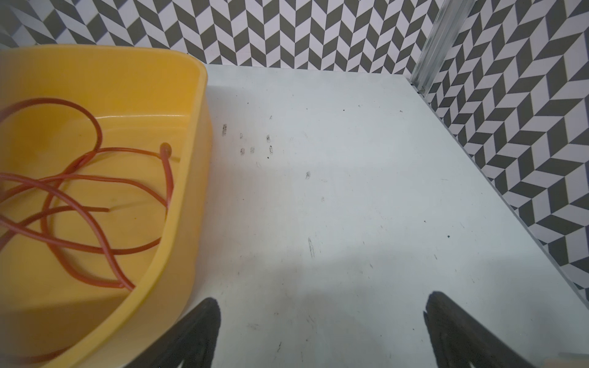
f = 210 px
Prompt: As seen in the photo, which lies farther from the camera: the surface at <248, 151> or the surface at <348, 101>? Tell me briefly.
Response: Looks like the surface at <348, 101>.

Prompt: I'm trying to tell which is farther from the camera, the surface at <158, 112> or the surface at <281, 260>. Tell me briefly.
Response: The surface at <158, 112> is further away.

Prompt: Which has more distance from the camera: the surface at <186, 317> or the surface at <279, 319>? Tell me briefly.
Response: The surface at <279, 319>, by depth.

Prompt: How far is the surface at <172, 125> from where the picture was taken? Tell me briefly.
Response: Estimated at 25.7 centimetres.

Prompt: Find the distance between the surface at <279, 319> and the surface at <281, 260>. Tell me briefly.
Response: My estimate is 4.2 centimetres.

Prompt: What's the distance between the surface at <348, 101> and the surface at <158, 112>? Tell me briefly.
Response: Around 28.5 centimetres, point to point.

